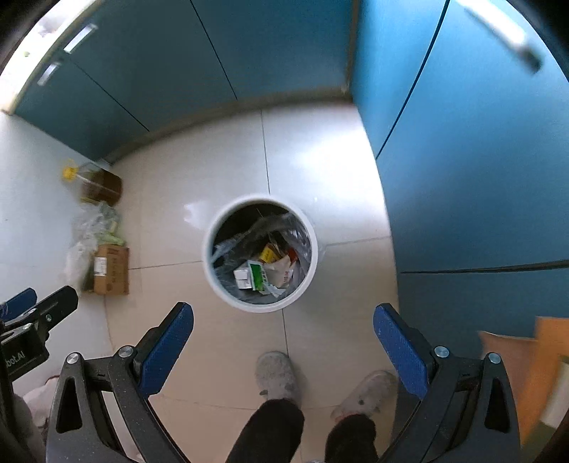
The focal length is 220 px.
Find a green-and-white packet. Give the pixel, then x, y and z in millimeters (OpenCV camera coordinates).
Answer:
(258,272), at (-60, 74, 523)

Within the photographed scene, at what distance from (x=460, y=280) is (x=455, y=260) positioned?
0.115 feet

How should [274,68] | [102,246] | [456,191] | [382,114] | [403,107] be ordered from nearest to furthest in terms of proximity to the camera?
[456,191], [403,107], [382,114], [274,68], [102,246]

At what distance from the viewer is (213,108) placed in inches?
27.62

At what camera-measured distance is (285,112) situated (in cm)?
75.6

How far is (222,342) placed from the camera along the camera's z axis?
68.3cm

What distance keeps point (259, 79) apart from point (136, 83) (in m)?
0.430

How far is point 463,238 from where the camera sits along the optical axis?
0.247 metres

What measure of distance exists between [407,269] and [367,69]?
0.566 meters

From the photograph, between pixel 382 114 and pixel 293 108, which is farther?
pixel 293 108

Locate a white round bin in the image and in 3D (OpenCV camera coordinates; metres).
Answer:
[207,255], at (-0.164, 0.028, 0.455)

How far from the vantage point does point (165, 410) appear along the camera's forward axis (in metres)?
0.675

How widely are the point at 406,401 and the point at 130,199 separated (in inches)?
52.76

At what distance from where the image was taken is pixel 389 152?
48.5cm

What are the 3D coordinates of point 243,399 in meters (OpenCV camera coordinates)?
(-0.145, 0.580, 0.647)

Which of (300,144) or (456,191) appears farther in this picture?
(300,144)

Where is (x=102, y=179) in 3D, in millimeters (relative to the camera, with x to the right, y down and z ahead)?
(-814, -282, 701)

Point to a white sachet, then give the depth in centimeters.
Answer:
(283, 273), 54.8 centimeters

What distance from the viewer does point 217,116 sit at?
76.2cm

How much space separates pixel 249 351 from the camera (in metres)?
0.667
